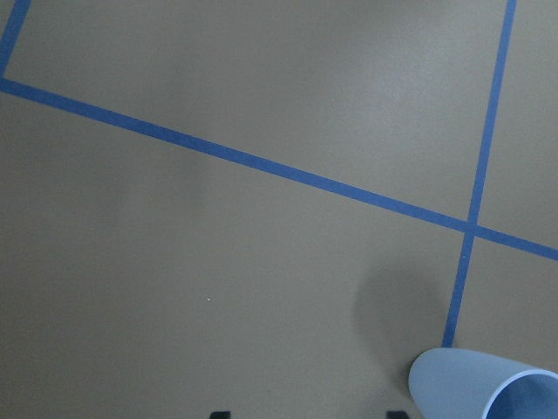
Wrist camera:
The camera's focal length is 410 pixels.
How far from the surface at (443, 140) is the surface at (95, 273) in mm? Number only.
308
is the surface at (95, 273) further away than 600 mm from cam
No.
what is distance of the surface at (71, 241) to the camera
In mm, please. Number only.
296
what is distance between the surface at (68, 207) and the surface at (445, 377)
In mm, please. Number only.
299
